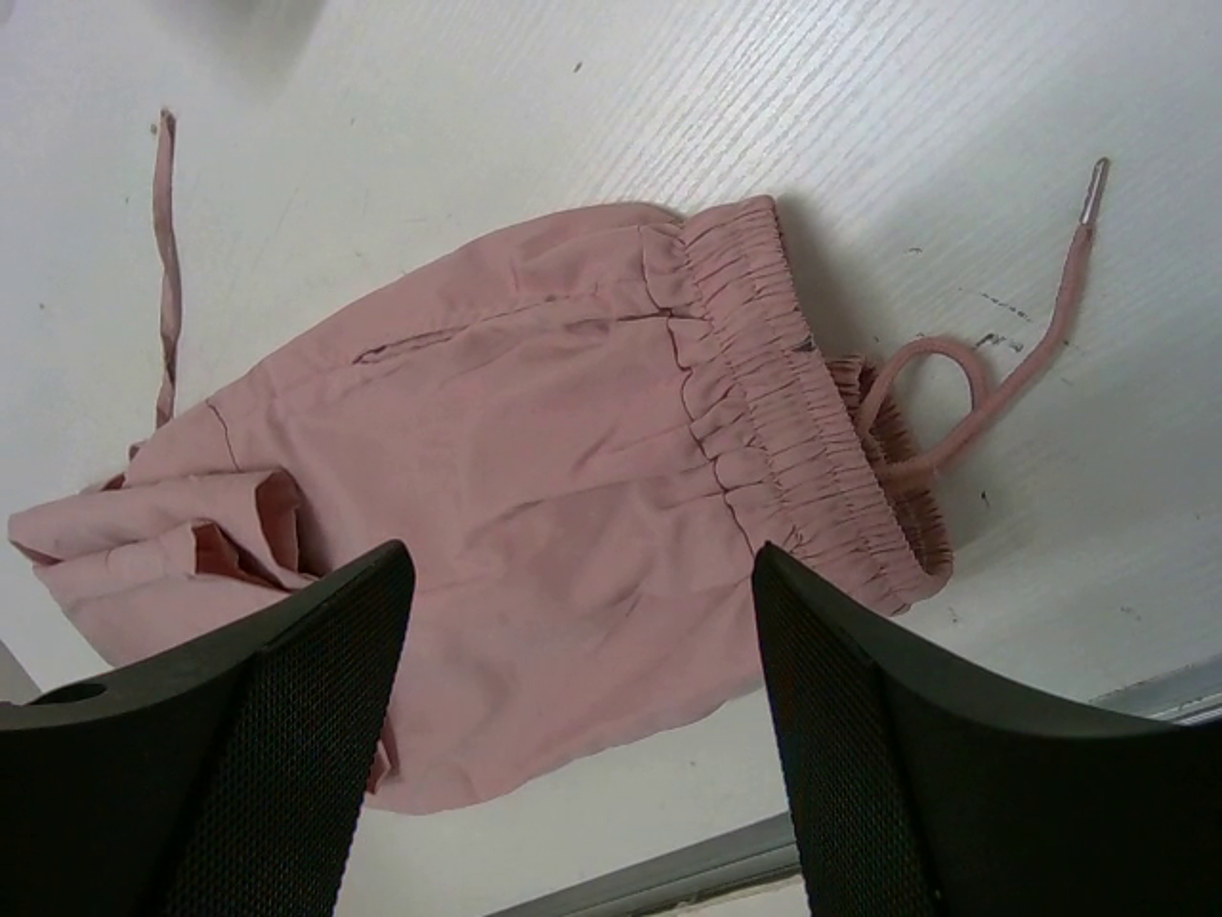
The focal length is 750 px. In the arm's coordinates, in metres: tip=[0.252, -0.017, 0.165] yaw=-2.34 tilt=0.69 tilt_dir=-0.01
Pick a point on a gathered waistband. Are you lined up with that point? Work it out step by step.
Gathered waistband: pixel (802, 430)
Going straight down, the gripper lands at: (774, 395)
Error right in the image ≈ 0.011 m
Error up in the image ≈ -0.009 m
Image right, in the arm's axes = (cos(yaw), sin(yaw)) = (cos(-2.34), sin(-2.34)) = (-0.696, -0.718)
Image up, in the arm's axes = (-sin(yaw), cos(yaw)) = (0.718, -0.696)
Move = error right · image right + error up · image up = 0.011 · (-0.696, -0.718) + (-0.009) · (0.718, -0.696) = (-0.014, -0.002) m
New position = tip + move = (0.252, -0.017) + (-0.014, -0.002) = (0.238, -0.019) m
Length of the move = √((-0.014)² + (-0.002)²) = 0.014 m
Lined up (within 0.02 m)? 0.014 < 0.02, so yes
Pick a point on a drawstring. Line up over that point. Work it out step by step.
Drawstring: pixel (1033, 363)
Going straight down, the gripper lands at: (774, 395)
Error right in the image ≈ 0.073 m
Error up in the image ≈ 0.014 m
Image right, in the arm's axes = (cos(yaw), sin(yaw)) = (cos(-2.34), sin(-2.34)) = (-0.696, -0.718)
Image up, in the arm's axes = (-sin(yaw), cos(yaw)) = (0.718, -0.696)
Move = error right · image right + error up · image up = 0.073 · (-0.696, -0.718) + 0.014 · (0.718, -0.696) = (-0.041, -0.062) m
New position = tip + move = (0.252, -0.017) + (-0.041, -0.062) = (0.211, -0.079) m
Length of the move = √((-0.041)² + (-0.062)²) = 0.074 m
Already lined up (within 0.02 m)? 0.074 ≥ 0.02, so no
